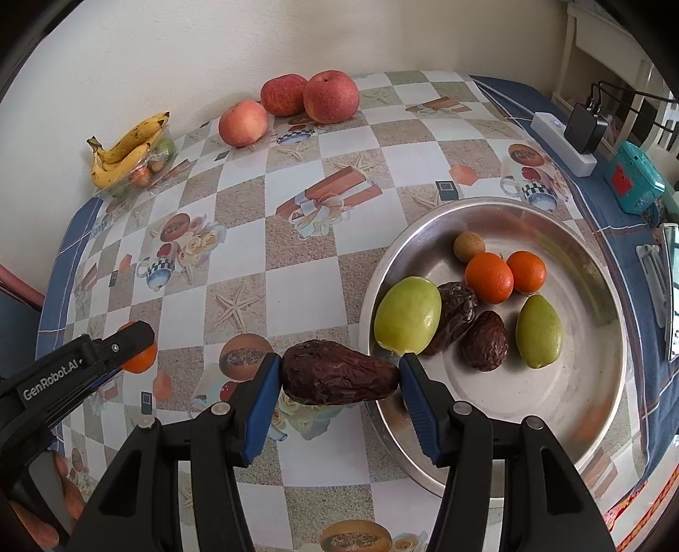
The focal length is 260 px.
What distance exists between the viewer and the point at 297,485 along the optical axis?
155 millimetres

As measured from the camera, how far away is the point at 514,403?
0.150 m

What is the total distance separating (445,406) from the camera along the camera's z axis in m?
0.073

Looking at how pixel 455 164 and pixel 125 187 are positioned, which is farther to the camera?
pixel 125 187

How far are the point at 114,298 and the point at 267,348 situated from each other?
0.862 feet

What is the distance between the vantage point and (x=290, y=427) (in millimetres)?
175

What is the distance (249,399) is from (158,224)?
0.331 m

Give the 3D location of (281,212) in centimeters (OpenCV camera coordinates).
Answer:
(-5.7, -7.9, 24.9)

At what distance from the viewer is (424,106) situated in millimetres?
296

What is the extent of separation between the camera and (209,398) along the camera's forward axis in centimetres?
19.1

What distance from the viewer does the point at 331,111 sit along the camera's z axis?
0.272m

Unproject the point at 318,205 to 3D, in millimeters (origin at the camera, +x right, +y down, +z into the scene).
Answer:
(-20, -84, 243)

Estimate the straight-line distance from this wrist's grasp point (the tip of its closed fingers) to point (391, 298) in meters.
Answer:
0.050

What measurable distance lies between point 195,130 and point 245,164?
25.0 cm

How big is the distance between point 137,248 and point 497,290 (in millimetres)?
419

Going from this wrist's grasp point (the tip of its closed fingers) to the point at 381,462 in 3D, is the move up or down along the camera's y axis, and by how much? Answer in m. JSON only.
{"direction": "down", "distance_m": 0.085}

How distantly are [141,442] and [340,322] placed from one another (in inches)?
6.40

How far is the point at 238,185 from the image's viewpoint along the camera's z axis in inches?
10.81

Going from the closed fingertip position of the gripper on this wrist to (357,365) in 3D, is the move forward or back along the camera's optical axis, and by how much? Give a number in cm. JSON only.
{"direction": "back", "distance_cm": 1.8}

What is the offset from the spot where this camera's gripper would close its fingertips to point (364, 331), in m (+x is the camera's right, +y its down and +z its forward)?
(0.015, -0.012, 0.033)

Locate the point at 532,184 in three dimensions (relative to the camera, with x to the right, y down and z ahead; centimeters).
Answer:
(21.5, -11.9, 21.0)

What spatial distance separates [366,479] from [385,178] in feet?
0.866

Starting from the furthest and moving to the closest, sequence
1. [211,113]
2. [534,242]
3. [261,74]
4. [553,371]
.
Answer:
[211,113], [261,74], [534,242], [553,371]

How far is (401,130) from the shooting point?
263 millimetres

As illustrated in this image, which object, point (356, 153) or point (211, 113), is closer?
point (356, 153)

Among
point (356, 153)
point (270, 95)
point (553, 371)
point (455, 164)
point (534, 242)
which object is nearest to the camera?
point (553, 371)

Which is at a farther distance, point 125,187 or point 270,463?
point 125,187
